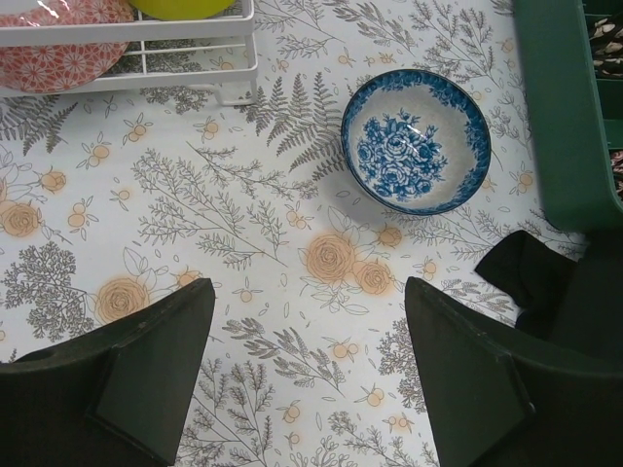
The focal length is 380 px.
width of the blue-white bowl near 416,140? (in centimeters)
11.8 cm, roughly.
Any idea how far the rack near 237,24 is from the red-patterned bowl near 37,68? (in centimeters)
Somewhere around 13.5 cm.
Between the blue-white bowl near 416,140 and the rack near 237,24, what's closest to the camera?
Looks like the rack.
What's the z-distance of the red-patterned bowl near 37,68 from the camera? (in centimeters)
Around 24.7 cm.
